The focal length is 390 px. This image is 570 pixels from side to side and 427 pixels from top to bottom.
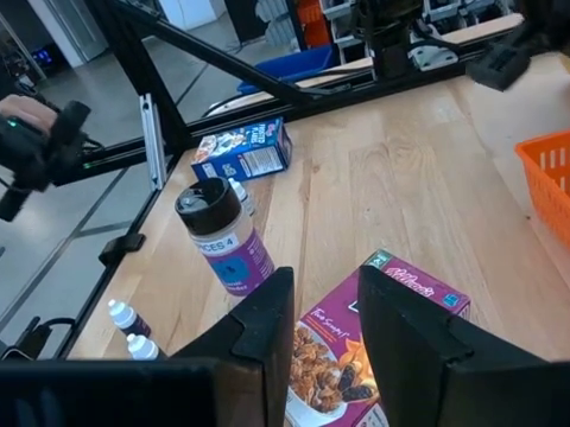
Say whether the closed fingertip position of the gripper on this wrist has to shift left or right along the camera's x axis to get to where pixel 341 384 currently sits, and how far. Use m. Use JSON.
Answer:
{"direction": "right", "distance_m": 0.020}

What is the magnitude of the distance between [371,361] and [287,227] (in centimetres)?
31.0

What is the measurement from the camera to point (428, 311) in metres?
0.076

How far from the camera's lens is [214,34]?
169.37 inches

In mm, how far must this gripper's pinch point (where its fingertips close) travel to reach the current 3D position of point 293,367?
138

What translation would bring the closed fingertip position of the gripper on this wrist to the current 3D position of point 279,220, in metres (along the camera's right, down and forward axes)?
(-0.017, -0.012, 0.306)

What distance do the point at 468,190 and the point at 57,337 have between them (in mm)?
432

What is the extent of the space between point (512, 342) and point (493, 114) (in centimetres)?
29.1

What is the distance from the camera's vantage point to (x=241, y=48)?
3818 mm

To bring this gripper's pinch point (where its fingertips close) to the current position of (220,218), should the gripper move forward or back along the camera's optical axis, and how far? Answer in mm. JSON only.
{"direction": "forward", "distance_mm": 162}

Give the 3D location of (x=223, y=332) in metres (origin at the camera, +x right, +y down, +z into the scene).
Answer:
(-0.011, 0.021, 0.067)

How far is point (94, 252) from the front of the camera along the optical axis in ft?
6.836

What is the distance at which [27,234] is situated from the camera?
8.298 ft

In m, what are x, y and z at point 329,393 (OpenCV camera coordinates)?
(0.024, 0.098, 0.207)

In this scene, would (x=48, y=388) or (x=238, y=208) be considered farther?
(x=238, y=208)

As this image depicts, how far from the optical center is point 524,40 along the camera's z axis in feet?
1.148

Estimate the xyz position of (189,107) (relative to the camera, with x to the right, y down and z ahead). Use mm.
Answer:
(-795, -883, 3187)

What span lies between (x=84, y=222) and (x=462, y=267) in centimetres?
252.2

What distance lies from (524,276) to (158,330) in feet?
0.992

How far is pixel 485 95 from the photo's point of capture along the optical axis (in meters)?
0.469

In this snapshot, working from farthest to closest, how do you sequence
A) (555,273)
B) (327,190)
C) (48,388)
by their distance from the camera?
(327,190), (555,273), (48,388)

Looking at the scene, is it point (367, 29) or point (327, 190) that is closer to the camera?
point (327, 190)

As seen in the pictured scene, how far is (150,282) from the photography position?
40.8cm

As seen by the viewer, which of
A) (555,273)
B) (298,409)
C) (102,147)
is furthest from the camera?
(102,147)

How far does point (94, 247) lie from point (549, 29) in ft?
7.360

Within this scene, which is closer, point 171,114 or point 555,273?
point 555,273

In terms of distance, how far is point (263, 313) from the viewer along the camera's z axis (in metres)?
0.075
